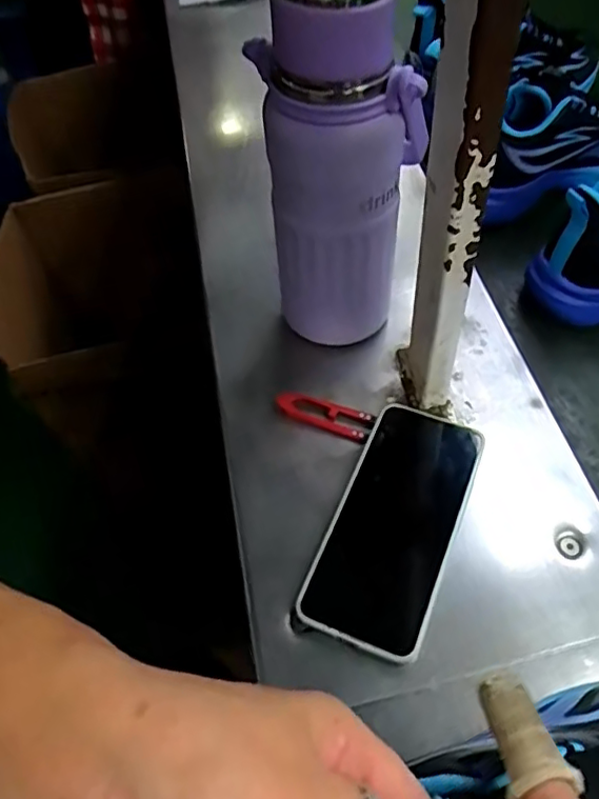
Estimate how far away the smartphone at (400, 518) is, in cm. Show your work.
Edges: (430, 414), (350, 646)
Actual size across the view ≈ 15.6 cm
Size in pixels = √((430 - 350)² + (646 - 414)²) = 245 px
Focal length ≈ 630 px
Depth = focal length · actual size / size in pixels = 630 · 15.6 / 245 = 40.1 cm
